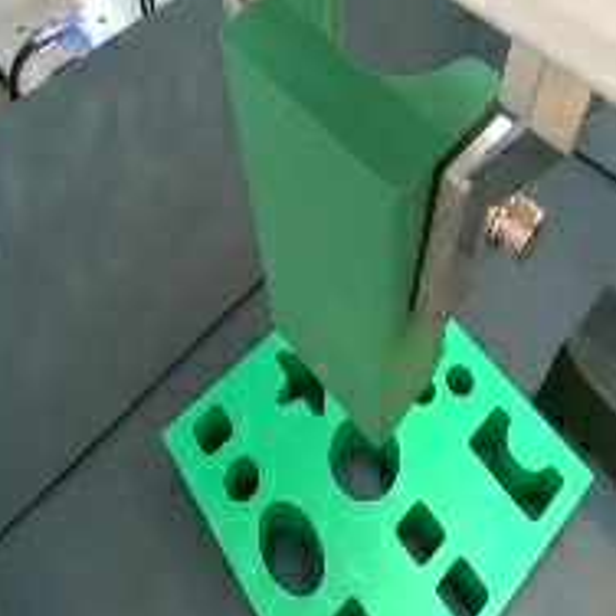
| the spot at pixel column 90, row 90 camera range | 48 cm |
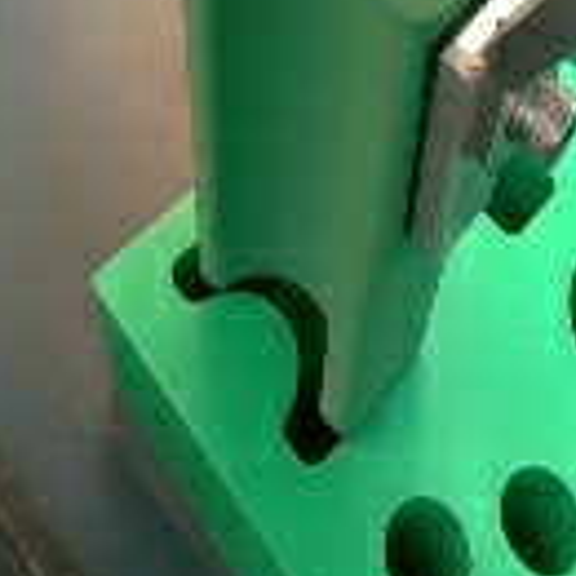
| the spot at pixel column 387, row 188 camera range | 12 cm |
